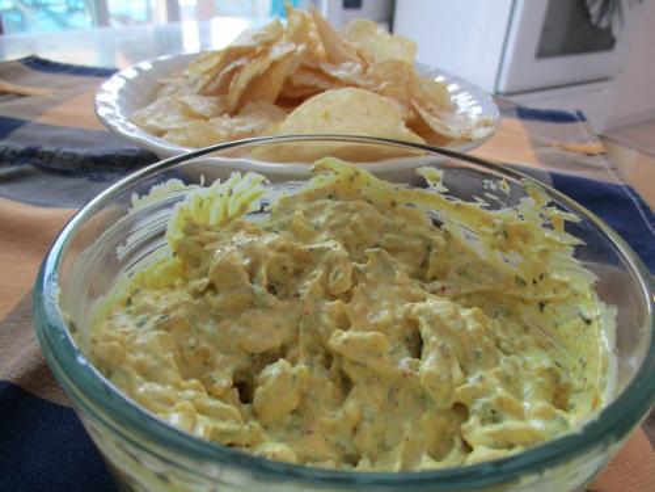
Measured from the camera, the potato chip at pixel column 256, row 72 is 592 millimetres away.
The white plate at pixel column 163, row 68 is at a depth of 667 millimetres.
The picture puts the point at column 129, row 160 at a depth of 636 millimetres.
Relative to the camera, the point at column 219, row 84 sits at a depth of 620 millimetres.
